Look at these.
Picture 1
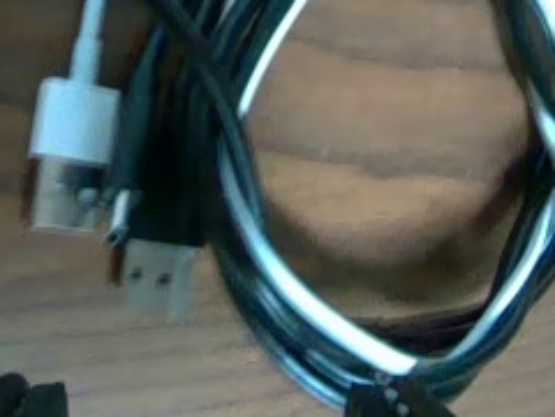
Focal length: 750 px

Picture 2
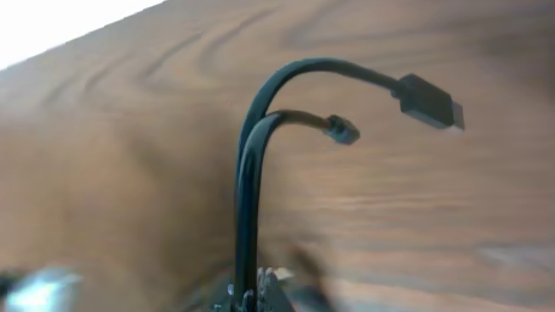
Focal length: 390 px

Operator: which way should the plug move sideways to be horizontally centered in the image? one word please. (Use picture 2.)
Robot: left
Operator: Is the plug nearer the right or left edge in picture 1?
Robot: left
